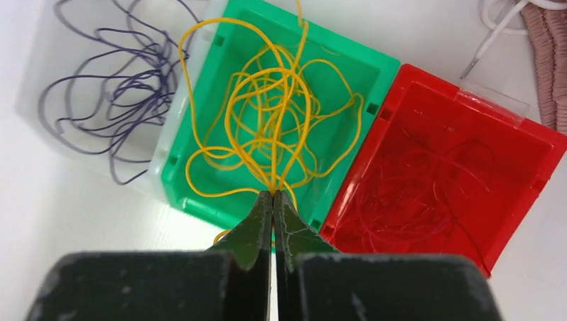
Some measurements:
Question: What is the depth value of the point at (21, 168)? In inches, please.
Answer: 12.3

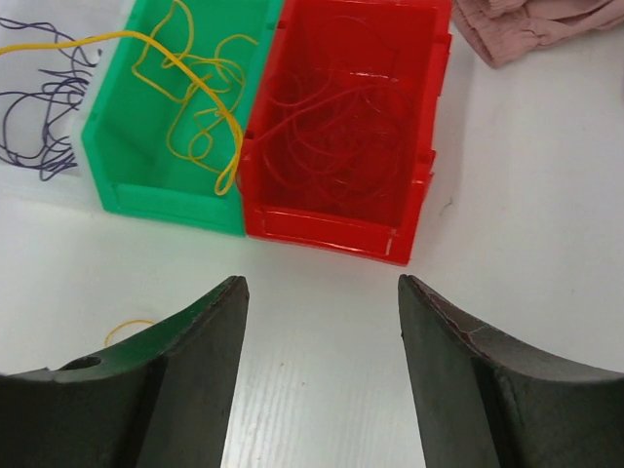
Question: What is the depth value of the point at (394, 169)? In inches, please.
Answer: 13.2

